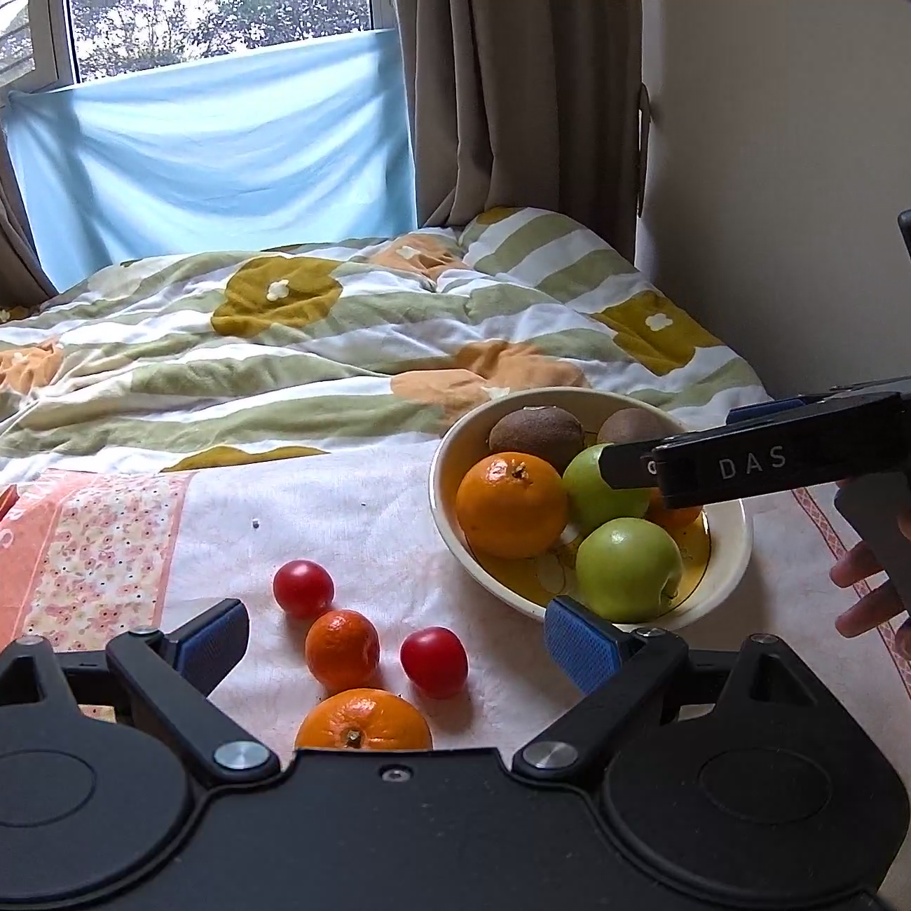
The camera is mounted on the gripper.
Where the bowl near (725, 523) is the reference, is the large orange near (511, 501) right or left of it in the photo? left
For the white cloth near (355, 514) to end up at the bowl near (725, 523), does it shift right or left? right
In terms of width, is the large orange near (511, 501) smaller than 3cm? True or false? false
